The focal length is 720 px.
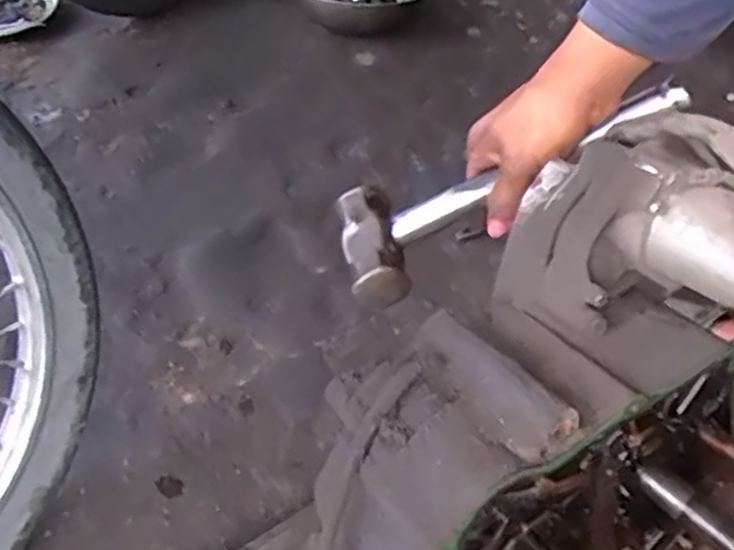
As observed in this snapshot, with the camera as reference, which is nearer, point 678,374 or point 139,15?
point 678,374

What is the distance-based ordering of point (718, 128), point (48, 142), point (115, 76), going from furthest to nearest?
1. point (115, 76)
2. point (48, 142)
3. point (718, 128)

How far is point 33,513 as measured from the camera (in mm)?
610

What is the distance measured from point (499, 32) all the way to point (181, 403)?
0.963m

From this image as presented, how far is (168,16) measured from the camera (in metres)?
1.282

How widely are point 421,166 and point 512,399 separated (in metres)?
0.750

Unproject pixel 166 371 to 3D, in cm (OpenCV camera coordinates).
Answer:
(-22.2, 10.7, 78.4)

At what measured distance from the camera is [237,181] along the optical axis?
3.348ft

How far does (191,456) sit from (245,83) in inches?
27.13

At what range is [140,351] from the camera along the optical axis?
0.803 m

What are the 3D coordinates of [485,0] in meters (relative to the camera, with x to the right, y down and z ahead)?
(0.235, -0.548, 1.440)

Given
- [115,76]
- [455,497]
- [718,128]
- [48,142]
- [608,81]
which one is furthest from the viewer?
[115,76]

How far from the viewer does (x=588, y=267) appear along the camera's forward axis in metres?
0.368

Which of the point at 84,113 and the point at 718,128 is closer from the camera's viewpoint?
the point at 718,128

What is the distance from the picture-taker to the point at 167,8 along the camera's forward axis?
129.4 centimetres

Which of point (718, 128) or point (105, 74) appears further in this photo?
point (105, 74)

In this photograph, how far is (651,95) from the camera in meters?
0.490

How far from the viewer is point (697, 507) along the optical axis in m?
0.362

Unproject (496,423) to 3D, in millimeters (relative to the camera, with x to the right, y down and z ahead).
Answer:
(59, 67, 330)

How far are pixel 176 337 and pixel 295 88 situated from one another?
0.538 m

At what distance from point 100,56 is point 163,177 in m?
0.338

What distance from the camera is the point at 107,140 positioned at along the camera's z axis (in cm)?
103.7

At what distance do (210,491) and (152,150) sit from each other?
1.839 ft
